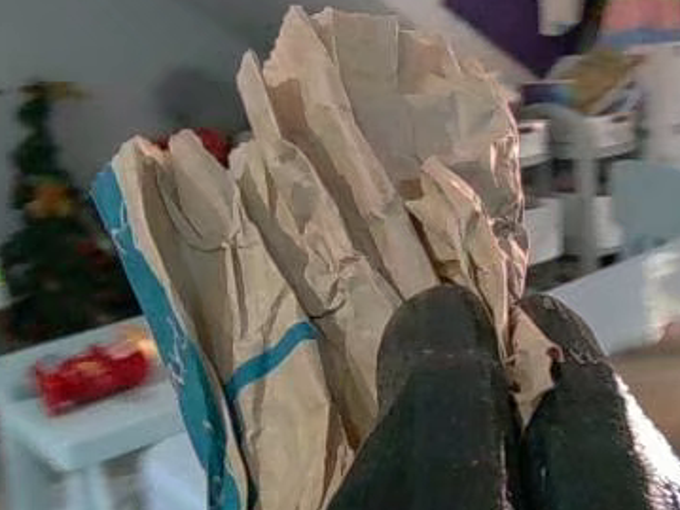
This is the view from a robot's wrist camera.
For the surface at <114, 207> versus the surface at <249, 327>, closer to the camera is the surface at <249, 327>.
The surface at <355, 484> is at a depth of 6.4 cm.
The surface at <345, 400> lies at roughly 11.6 cm from the camera.
